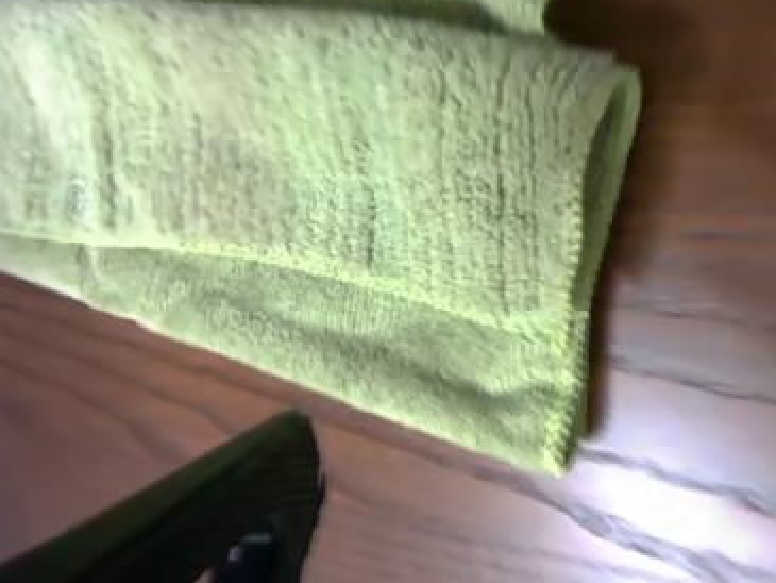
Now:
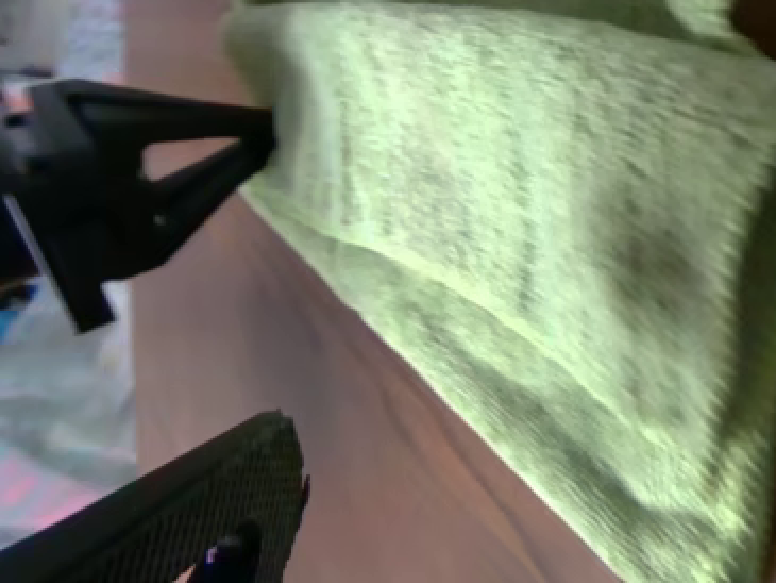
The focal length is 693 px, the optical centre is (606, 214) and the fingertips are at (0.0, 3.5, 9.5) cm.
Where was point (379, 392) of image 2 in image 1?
[126, 427]
